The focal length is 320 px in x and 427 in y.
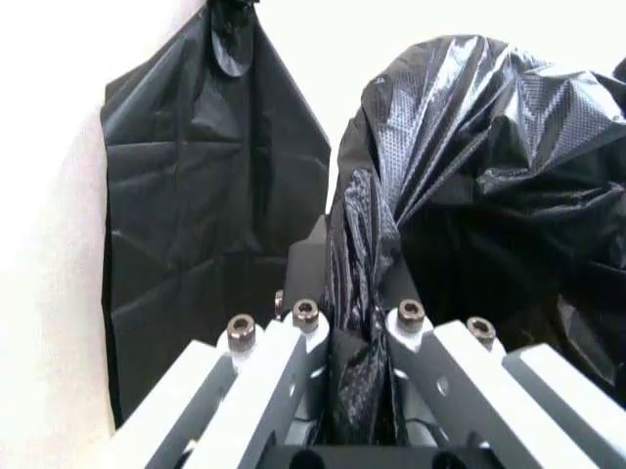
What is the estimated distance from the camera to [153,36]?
0.327 metres

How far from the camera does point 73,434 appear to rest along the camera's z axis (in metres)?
0.360

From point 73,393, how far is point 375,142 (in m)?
0.403

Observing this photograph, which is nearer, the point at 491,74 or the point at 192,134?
the point at 491,74

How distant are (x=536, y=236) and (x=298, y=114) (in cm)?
33.5

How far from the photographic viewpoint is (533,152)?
0.410ft

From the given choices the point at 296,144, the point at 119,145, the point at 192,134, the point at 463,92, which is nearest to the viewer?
the point at 463,92

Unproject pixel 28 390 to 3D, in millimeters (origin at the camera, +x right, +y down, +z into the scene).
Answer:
(-290, 119, 322)

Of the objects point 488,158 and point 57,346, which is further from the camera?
point 57,346

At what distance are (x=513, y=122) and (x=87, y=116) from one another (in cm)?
35.3

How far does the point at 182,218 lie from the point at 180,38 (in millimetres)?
144

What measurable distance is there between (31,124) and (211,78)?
0.166m

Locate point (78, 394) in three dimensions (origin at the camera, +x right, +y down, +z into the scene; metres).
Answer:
(-0.264, 0.135, 0.355)

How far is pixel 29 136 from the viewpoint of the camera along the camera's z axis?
0.280m

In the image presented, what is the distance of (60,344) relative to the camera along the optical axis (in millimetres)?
331

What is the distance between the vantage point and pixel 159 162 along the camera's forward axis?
0.319 metres

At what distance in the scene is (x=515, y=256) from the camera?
14.4 cm

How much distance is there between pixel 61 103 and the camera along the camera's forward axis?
0.289m

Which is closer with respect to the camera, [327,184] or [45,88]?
[45,88]

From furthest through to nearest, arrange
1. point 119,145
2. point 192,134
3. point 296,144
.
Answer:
point 296,144, point 192,134, point 119,145

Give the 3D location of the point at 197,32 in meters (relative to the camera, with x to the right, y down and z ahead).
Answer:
(-0.119, -0.159, 0.328)

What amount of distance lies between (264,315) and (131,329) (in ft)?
0.635

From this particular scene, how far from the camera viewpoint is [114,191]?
0.925 ft
